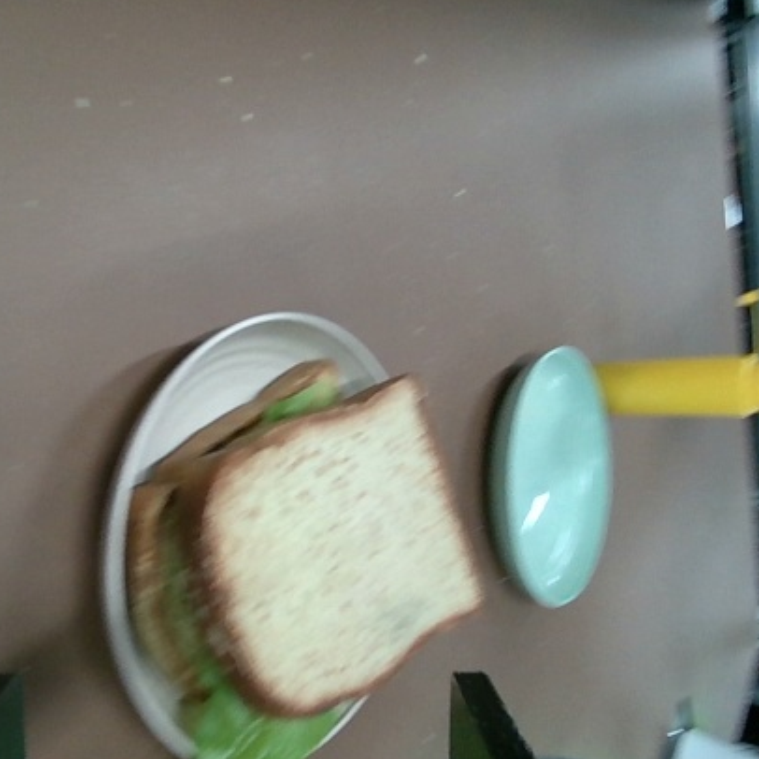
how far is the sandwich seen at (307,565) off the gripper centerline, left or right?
Right: 1.9 centimetres.
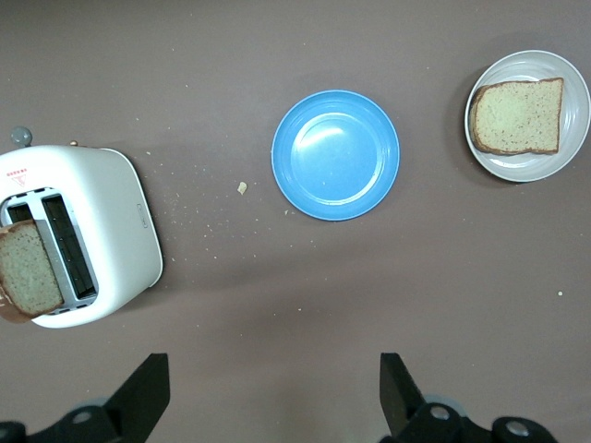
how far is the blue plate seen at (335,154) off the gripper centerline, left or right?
Right: 6.8 centimetres.
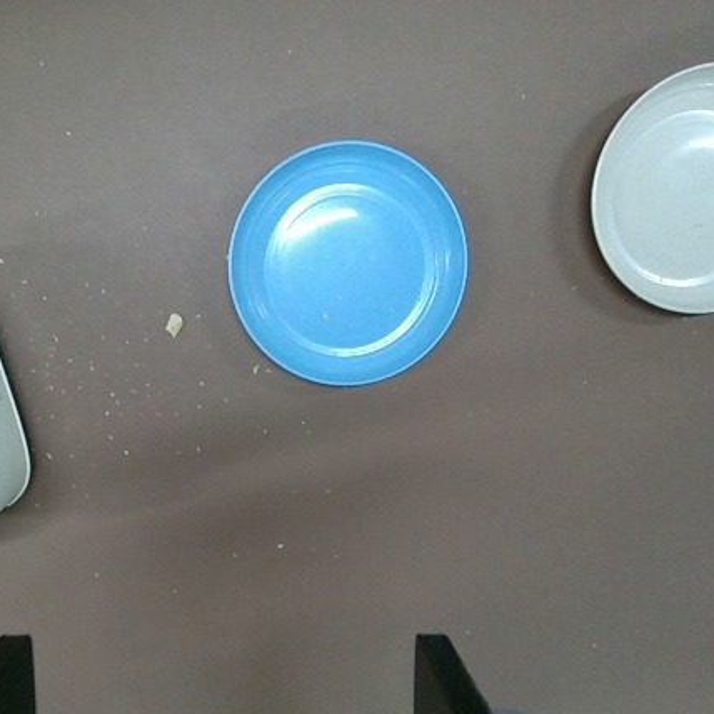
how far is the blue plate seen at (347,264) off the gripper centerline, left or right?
Right: 7.8 centimetres.
